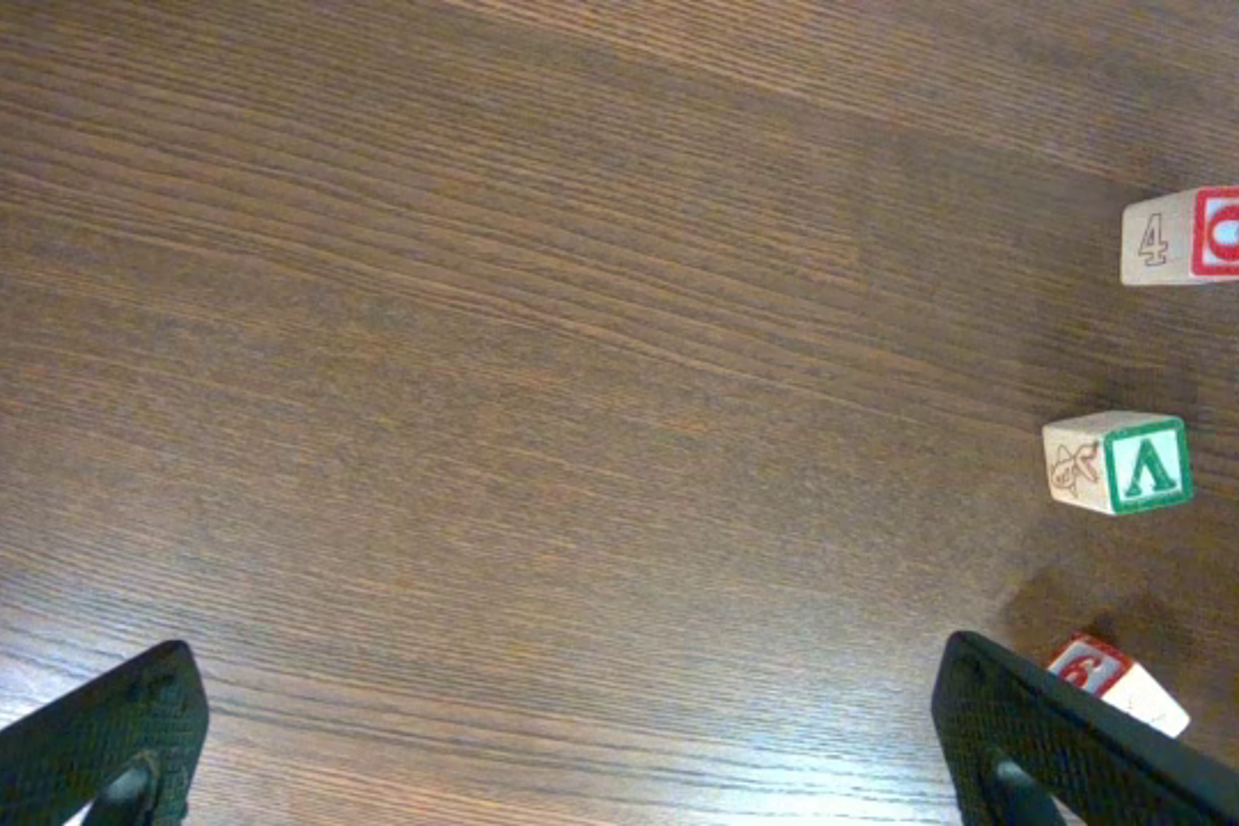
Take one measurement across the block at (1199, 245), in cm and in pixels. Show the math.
Actual size ≈ 3.1 cm
Endpoints: (1197, 189), (1202, 283)
Size in the image = √((1202 − 1197)² + (283 − 189)²) = 94 px
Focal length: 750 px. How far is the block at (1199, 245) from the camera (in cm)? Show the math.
Distance = focal length × actual size / size in the image = 750 × 3.1 / 94 = 24.7 cm
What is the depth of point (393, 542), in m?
0.271
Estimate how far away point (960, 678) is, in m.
0.090
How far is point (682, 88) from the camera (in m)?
0.267
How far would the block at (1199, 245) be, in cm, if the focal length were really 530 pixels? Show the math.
Distance = focal length × actual size / size in the image = 530 × 3.1 / 94 = 17.5 cm
